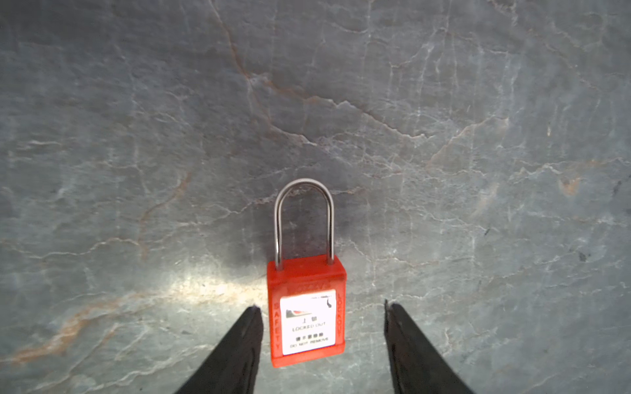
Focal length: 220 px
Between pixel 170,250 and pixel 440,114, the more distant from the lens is pixel 440,114.
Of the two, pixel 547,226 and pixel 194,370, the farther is pixel 547,226.
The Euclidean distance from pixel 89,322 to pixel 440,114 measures 207 mm.
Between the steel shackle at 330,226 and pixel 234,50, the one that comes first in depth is pixel 234,50.
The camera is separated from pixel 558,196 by 163 mm.
